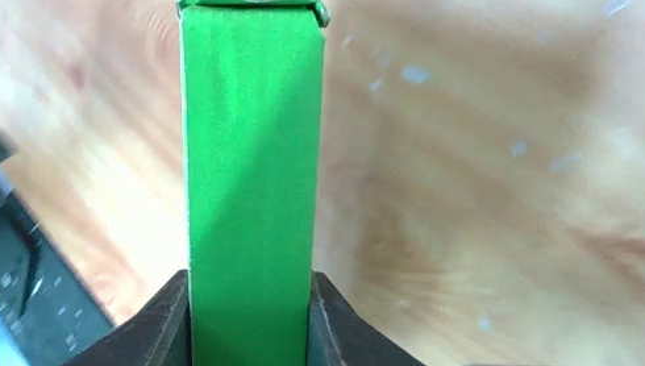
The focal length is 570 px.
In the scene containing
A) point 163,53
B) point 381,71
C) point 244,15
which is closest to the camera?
point 244,15

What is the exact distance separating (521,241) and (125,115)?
19.2 cm

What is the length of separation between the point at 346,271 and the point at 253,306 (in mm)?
96

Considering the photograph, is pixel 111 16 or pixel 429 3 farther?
pixel 111 16

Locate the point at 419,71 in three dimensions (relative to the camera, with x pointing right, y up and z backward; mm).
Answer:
(28, 33, -177)

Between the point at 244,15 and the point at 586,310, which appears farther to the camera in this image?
the point at 586,310

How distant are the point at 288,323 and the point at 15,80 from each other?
30.6 cm

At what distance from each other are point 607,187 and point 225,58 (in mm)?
105

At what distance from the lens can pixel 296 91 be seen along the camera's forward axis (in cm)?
10.2

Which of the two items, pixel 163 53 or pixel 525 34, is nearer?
pixel 525 34

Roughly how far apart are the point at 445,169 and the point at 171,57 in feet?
0.435

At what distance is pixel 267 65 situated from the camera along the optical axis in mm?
100

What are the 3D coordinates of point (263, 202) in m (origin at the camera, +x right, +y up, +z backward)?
(-0.011, -0.004, -0.107)

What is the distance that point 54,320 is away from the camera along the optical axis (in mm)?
354

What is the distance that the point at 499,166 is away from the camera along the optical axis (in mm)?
167

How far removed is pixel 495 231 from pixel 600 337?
0.126 ft

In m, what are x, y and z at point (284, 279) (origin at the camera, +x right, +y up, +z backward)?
(-0.008, -0.019, -0.112)

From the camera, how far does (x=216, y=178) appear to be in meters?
0.104

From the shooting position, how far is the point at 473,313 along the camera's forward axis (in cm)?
17.9

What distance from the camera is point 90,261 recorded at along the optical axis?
0.319m

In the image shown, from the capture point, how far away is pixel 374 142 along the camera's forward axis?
0.190 metres

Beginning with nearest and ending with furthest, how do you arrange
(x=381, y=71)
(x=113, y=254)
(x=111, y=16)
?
(x=381, y=71) < (x=111, y=16) < (x=113, y=254)

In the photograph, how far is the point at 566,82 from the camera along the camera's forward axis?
0.154 metres
